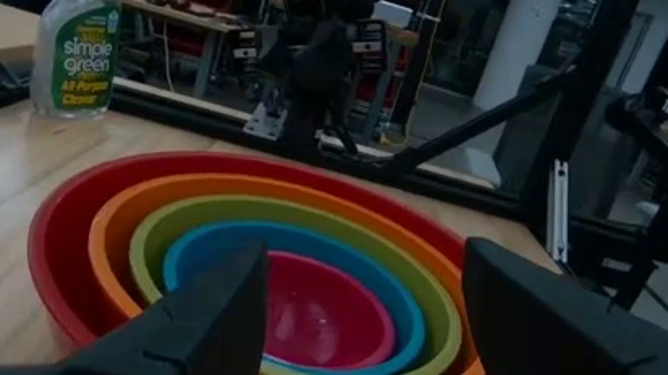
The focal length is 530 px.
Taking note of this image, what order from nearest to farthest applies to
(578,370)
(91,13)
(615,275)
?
(578,370) < (91,13) < (615,275)

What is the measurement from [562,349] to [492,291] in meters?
0.021

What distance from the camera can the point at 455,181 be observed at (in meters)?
0.792

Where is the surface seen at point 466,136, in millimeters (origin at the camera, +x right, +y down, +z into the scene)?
(189, -73, 748)

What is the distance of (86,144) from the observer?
58.1 centimetres

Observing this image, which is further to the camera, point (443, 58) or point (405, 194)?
point (443, 58)

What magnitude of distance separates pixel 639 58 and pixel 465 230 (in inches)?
201.72

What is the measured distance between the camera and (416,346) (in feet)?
0.928

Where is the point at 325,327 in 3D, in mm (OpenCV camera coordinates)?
(-5, 85, 321)

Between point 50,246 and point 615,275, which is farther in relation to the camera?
point 615,275

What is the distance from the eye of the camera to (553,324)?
0.241 ft

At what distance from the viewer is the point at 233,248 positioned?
33.7 centimetres

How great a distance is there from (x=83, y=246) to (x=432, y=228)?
0.222 meters

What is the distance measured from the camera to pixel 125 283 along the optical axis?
24.8cm

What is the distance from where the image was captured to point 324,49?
552 mm

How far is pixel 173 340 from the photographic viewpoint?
6.3 centimetres

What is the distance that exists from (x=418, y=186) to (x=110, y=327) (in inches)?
23.60

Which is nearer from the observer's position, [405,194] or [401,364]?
[401,364]

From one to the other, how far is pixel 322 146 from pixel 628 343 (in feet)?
2.366

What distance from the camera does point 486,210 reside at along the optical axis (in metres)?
0.771

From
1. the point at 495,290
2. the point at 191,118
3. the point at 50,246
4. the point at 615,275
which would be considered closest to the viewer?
the point at 495,290

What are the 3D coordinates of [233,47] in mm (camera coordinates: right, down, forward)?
(-114, -160, 591)

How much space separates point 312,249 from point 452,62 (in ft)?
16.299
